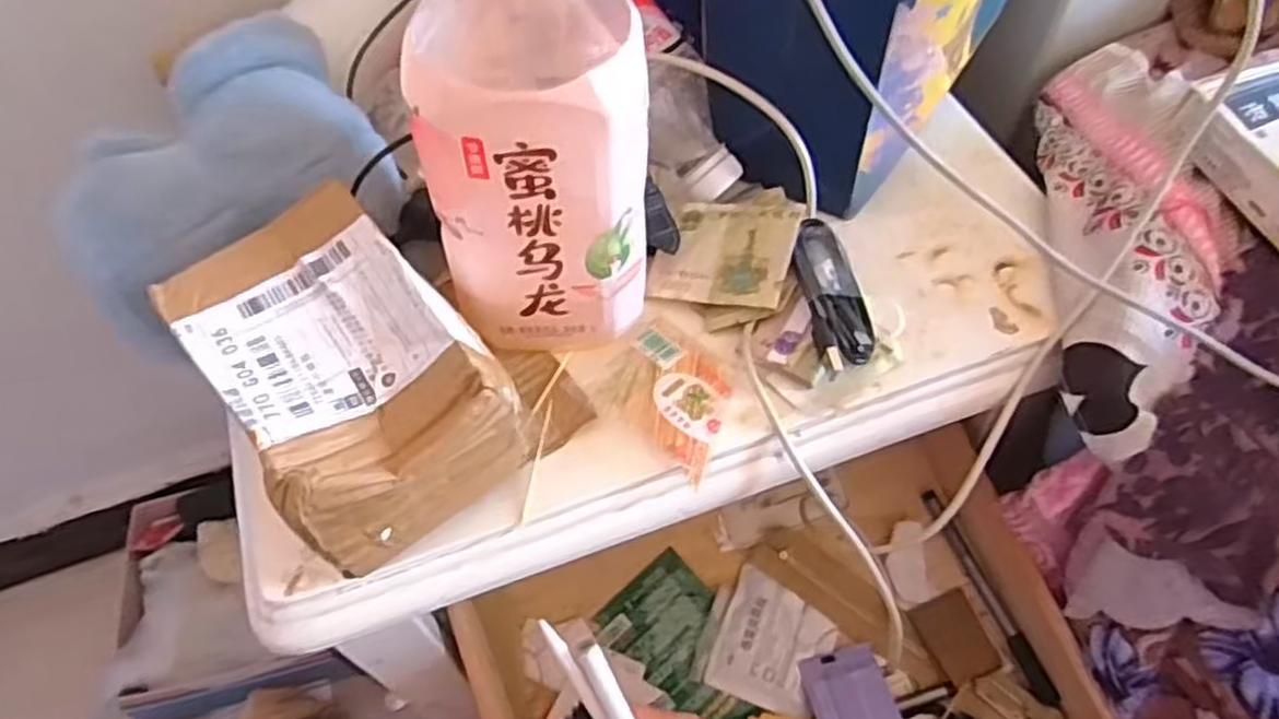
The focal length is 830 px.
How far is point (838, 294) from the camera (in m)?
0.389
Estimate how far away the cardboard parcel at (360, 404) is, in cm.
34.7
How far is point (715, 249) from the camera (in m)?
0.417
